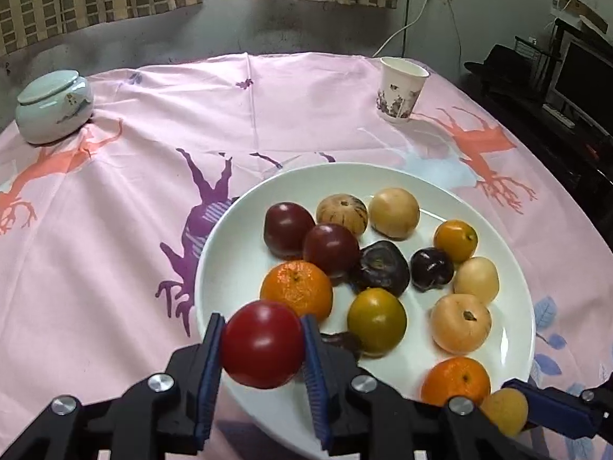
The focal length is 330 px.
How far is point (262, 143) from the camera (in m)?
0.378
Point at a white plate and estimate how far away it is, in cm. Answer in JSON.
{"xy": [510, 263], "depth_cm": 21.5}
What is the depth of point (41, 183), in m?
0.338
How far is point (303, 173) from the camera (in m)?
0.284
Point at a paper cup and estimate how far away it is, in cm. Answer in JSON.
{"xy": [400, 88], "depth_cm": 38.0}
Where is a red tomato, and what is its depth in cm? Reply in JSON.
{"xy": [262, 352], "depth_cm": 10.0}
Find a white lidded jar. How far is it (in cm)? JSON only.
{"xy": [53, 107], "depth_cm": 37.5}
